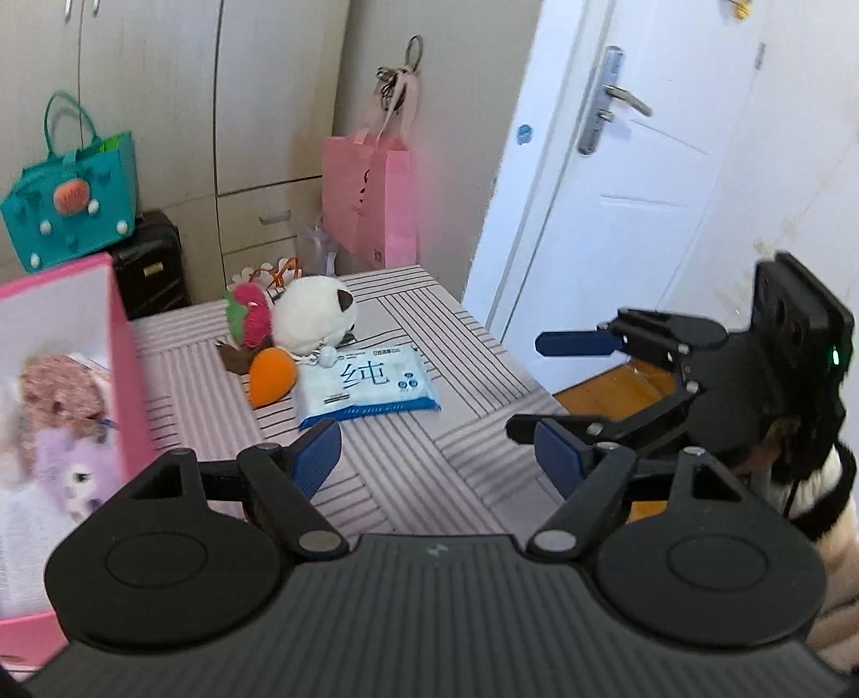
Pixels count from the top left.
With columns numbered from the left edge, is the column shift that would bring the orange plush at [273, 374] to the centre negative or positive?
positive

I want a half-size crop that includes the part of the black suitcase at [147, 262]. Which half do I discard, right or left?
right

